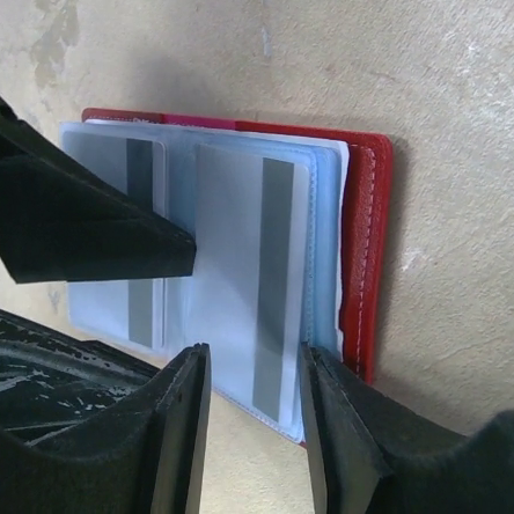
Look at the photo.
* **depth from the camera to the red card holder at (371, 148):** 13 cm
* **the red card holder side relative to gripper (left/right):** right
